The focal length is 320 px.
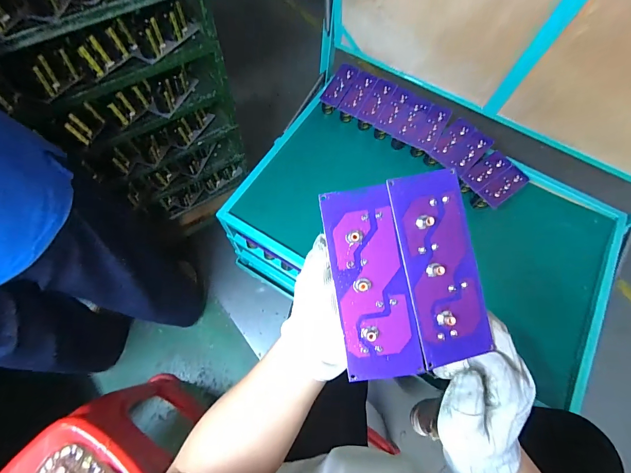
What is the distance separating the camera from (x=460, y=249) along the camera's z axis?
0.234 meters

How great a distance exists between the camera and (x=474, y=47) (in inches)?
25.55

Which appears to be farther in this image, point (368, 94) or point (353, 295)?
point (368, 94)

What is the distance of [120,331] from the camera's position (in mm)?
1043

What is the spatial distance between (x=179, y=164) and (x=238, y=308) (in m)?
0.521

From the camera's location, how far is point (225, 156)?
1.002m

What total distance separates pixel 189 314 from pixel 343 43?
0.962 metres

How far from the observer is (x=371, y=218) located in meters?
0.233

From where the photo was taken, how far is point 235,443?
29.6 centimetres

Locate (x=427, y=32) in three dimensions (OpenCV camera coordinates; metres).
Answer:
(0.238, -0.435, 0.680)

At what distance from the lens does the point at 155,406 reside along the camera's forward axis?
970 millimetres

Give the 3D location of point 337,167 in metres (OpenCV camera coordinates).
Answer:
(0.064, -0.204, 0.940)

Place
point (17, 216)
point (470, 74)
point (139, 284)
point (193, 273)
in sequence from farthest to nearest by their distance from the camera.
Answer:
1. point (193, 273)
2. point (139, 284)
3. point (470, 74)
4. point (17, 216)

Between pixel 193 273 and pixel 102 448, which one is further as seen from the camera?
pixel 193 273

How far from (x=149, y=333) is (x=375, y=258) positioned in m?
1.087

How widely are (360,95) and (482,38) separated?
31.2 cm

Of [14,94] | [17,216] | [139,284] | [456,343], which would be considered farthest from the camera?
[139,284]

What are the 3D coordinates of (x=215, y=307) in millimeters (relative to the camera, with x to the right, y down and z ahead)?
(-351, 250, 1122)

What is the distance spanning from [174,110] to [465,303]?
2.455ft

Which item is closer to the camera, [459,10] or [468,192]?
[459,10]

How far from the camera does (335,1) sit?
2.406 feet

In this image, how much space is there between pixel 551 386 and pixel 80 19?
108.1 centimetres

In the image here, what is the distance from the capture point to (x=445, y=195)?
0.233m
